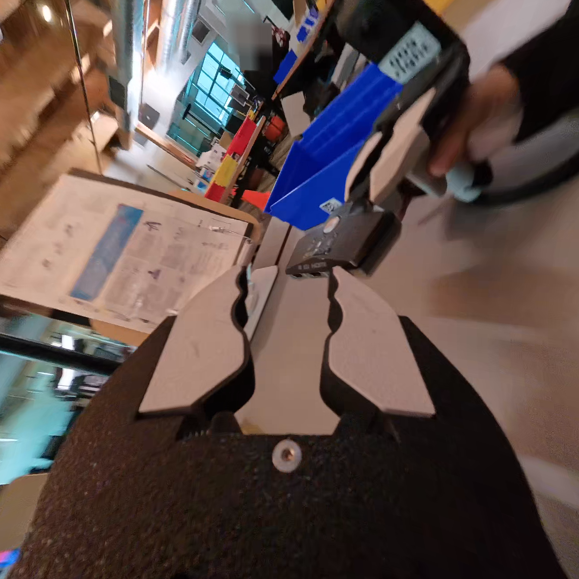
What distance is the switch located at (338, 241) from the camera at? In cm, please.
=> 16.0
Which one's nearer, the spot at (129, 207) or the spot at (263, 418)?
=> spot at (263, 418)
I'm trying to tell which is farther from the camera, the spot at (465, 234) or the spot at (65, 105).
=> spot at (65, 105)
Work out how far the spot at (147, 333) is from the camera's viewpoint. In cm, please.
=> 44.9
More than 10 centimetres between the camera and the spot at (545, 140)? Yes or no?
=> Yes
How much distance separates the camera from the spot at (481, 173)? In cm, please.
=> 22.9
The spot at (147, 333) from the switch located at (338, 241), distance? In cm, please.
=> 42.8
